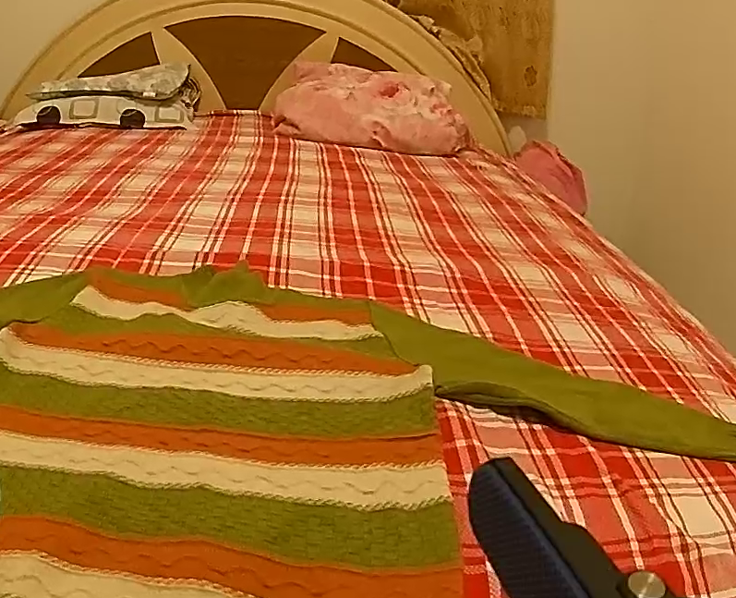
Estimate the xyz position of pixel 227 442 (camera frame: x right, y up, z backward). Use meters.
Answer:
(-0.101, -0.107, -0.402)

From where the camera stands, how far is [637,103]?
2.049m

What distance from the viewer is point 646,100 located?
205.4cm

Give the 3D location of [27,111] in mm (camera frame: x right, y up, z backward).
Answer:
(-1035, 601, -1464)

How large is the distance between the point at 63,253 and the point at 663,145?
2111 millimetres

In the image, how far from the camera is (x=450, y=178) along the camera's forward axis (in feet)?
4.439

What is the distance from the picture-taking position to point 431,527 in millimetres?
352

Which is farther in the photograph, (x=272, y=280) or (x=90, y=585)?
(x=272, y=280)

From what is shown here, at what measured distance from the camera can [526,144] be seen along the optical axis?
6.646 ft

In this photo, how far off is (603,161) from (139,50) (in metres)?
1.842

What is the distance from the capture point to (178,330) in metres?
0.527

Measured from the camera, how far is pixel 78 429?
0.388 meters

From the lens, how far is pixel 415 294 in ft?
2.347

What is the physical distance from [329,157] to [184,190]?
473 mm

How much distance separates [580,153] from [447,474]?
2030mm

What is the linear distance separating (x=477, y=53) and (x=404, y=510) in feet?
6.318

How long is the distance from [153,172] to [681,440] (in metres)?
1.049

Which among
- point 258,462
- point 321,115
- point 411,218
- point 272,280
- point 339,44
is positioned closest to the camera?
point 258,462

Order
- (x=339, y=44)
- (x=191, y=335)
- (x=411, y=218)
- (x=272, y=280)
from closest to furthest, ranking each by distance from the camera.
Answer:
(x=191, y=335) < (x=272, y=280) < (x=411, y=218) < (x=339, y=44)

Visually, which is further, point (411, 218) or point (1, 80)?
point (1, 80)

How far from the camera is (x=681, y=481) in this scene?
425mm

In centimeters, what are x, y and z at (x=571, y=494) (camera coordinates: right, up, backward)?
(16.4, -14.6, -40.2)

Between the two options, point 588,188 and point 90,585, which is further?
point 588,188
